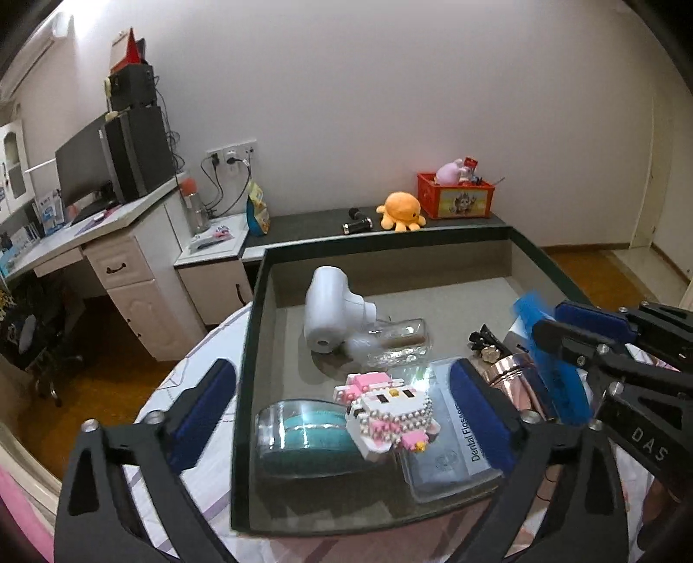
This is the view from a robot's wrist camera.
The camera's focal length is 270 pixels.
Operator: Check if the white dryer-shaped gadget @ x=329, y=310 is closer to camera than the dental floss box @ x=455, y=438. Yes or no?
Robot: no
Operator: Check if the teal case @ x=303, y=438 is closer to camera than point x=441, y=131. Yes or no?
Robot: yes
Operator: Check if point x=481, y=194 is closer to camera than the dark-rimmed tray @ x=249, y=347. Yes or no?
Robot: no
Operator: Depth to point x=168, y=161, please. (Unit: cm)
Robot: Point x=168, y=161 has a depth from the camera of 90.5 centimeters.
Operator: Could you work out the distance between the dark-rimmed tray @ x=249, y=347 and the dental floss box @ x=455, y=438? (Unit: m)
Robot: The distance separating the dark-rimmed tray @ x=249, y=347 and the dental floss box @ x=455, y=438 is roughly 0.136 meters.
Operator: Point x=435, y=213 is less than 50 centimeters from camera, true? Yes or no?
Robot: no
